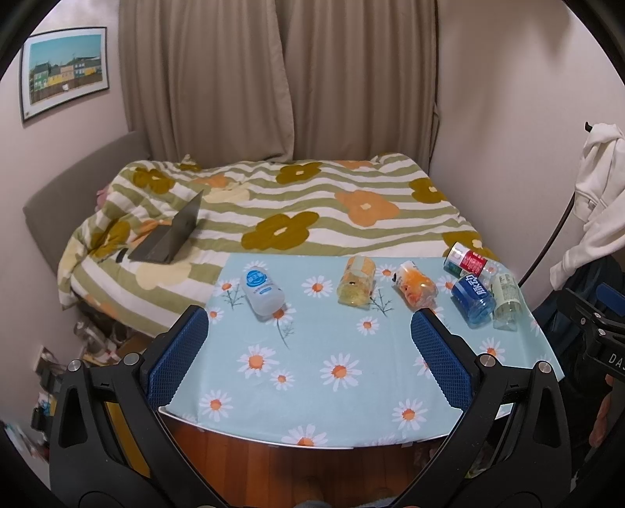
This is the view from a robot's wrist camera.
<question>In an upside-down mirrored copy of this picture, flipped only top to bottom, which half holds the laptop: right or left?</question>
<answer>Left.</answer>
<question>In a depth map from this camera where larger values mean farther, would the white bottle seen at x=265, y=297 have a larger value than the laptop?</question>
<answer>No.</answer>
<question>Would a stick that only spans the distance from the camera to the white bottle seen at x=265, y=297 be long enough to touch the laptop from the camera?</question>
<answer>No.</answer>
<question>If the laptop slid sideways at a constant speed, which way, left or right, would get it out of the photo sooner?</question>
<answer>Left.</answer>
